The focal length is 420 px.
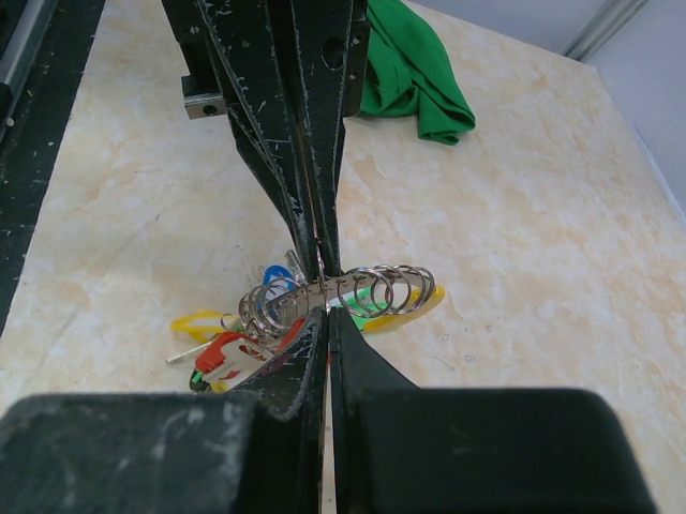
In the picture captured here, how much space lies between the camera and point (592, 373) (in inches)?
14.70

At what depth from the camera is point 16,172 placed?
29.2 centimetres

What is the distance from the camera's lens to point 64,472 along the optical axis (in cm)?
3.0

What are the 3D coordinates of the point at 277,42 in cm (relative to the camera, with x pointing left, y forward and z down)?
(2.1, 13.4, -7.0)

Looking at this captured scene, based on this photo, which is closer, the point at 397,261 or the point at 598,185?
the point at 397,261

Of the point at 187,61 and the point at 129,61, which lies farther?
the point at 129,61

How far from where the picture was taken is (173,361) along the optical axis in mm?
256

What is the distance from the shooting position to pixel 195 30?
14.5 cm

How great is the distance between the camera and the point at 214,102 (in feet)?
0.602

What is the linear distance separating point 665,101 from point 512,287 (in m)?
0.457

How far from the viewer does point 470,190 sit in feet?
1.417

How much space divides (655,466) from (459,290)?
8.65 inches

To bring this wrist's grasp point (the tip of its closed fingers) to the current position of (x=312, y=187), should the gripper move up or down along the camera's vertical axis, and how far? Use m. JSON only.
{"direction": "up", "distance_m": 0.046}

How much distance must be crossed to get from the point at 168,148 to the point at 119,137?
0.036 m

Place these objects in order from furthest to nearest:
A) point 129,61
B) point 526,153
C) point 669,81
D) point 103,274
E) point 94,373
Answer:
point 669,81
point 526,153
point 129,61
point 103,274
point 94,373

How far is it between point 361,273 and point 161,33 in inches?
13.87

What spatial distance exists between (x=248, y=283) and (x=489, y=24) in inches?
24.96

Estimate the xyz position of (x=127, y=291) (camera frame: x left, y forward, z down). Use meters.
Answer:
(0.137, 0.265, 0.020)

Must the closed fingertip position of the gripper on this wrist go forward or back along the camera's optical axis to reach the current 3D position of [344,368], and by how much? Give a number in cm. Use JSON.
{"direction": "back", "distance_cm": 5.8}

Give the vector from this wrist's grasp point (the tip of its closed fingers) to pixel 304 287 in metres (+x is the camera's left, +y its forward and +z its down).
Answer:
(0.012, 0.021, -0.009)

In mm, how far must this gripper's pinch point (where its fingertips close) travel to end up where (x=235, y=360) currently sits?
87

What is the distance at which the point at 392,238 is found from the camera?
36.4 centimetres

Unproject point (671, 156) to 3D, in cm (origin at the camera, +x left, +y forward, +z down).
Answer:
(-46.8, 59.1, -14.8)

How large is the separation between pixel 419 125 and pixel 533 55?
0.344 meters

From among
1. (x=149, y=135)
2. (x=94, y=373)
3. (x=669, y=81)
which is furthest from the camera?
(x=669, y=81)

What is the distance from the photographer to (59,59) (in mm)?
349

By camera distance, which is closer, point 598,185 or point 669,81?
point 598,185
